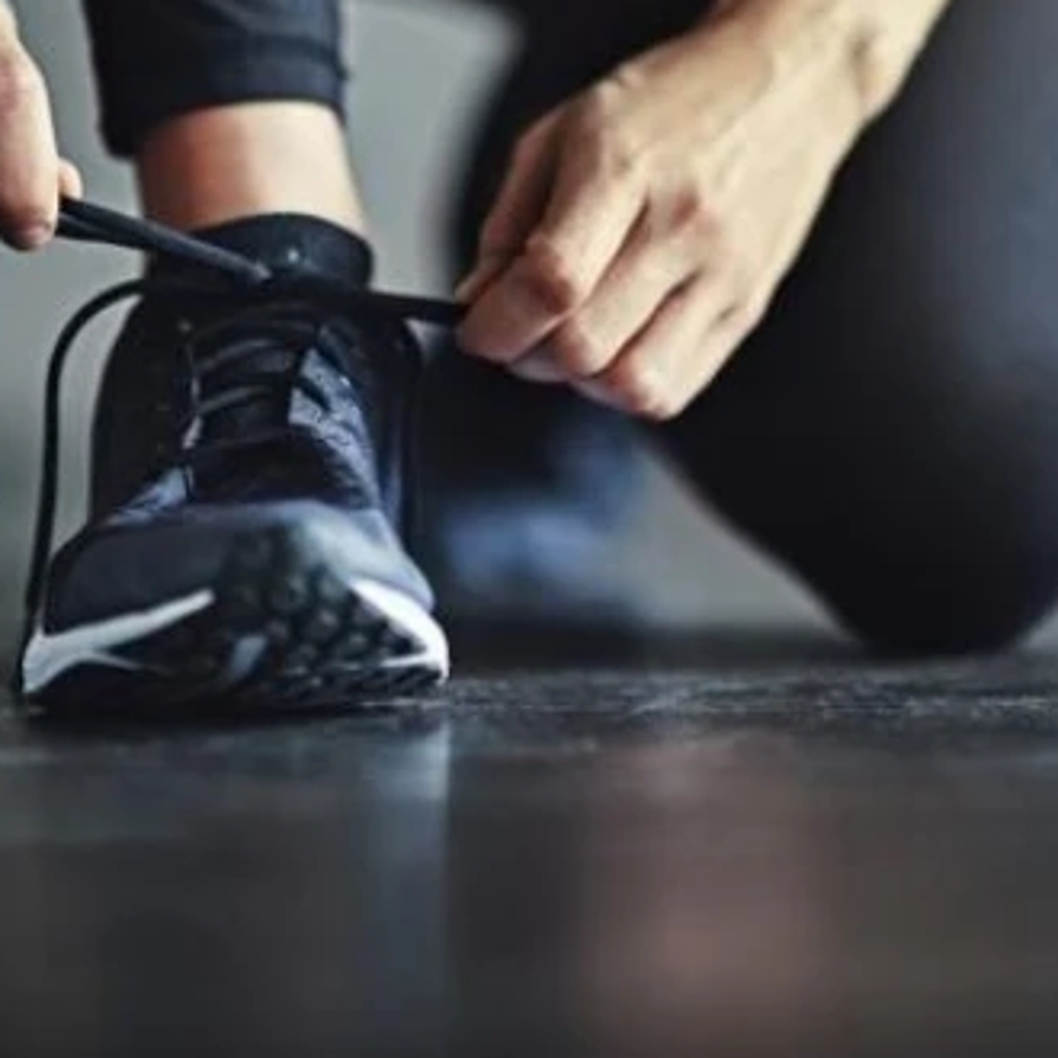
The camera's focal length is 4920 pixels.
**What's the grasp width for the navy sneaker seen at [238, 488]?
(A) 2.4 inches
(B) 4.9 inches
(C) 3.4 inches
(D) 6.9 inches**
C

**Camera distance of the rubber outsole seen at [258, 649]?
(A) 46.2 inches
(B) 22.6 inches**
A

